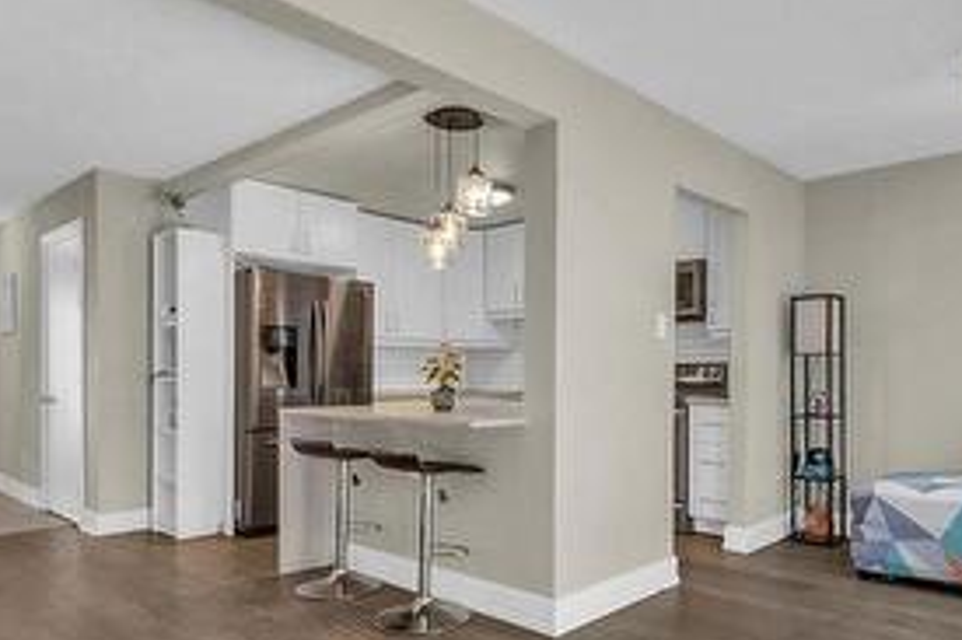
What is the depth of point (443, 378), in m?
3.379
